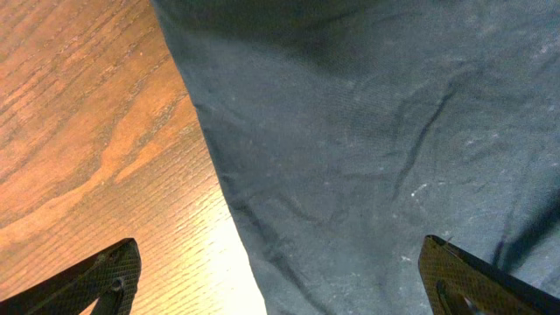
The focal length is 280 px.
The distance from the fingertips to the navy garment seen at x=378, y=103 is 11.6 cm.
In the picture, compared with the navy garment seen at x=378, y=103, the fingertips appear lower.
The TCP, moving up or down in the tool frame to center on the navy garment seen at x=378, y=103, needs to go 3.0 cm up.
